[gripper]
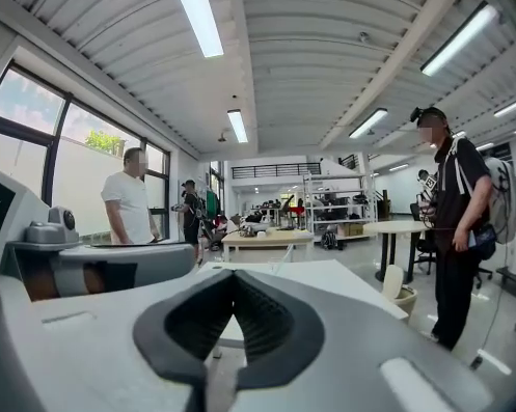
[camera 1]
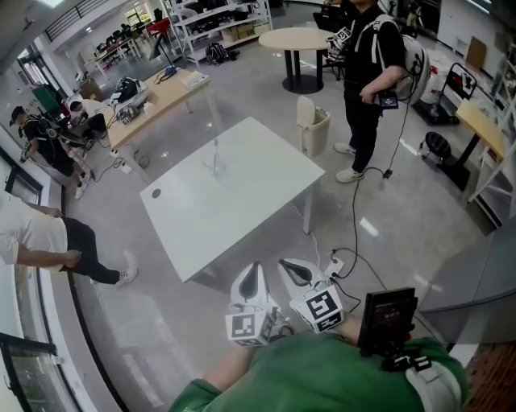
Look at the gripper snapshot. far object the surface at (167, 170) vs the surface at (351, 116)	surface at (167, 170)
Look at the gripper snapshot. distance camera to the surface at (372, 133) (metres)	2.86
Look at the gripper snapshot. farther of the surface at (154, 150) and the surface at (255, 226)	surface at (154, 150)
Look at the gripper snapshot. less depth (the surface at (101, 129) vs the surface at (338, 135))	surface at (101, 129)
